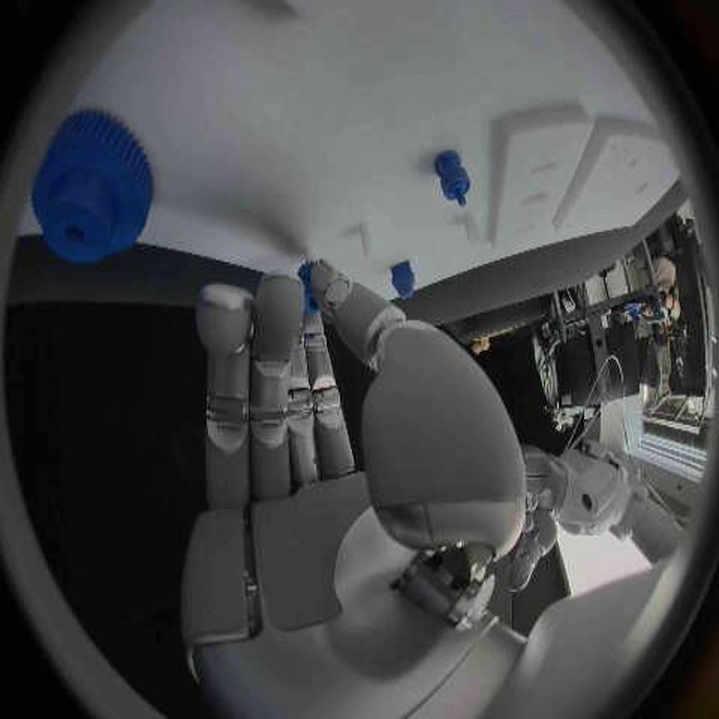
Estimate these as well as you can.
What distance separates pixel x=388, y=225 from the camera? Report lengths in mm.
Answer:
117
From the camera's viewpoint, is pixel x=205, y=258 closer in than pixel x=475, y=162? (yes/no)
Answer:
no
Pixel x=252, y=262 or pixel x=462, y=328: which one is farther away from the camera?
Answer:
pixel x=462, y=328
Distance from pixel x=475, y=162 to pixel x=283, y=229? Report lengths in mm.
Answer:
108
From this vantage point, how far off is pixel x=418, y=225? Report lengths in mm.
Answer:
121
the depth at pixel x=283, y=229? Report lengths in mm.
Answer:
103
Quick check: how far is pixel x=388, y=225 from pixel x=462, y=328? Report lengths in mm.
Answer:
1122
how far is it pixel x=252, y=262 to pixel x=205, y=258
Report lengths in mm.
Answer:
33
